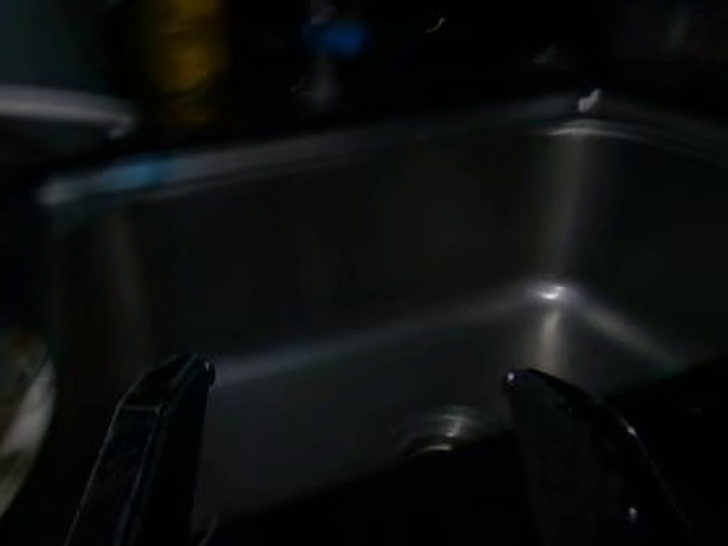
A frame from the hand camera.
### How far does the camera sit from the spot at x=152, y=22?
about 52.4 cm

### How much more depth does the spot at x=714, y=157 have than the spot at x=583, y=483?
about 45.4 cm

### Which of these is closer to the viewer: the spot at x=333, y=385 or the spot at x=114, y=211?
the spot at x=114, y=211

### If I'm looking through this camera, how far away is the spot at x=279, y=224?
about 54.2 cm

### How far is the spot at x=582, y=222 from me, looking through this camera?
about 63.7 cm

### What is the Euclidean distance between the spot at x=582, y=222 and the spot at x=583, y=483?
about 58.2 cm

